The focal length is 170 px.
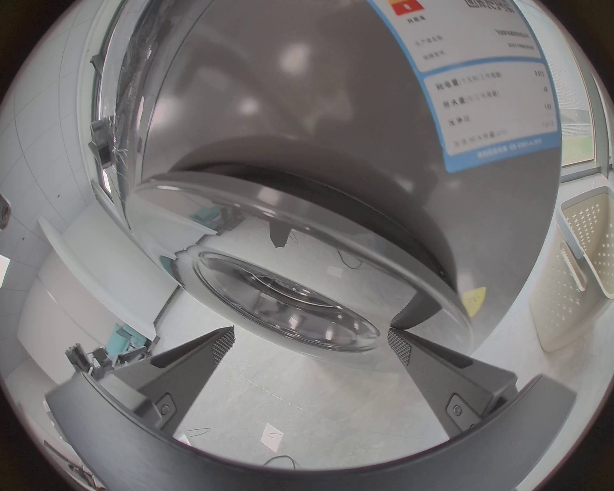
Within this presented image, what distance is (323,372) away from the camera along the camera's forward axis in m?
0.54
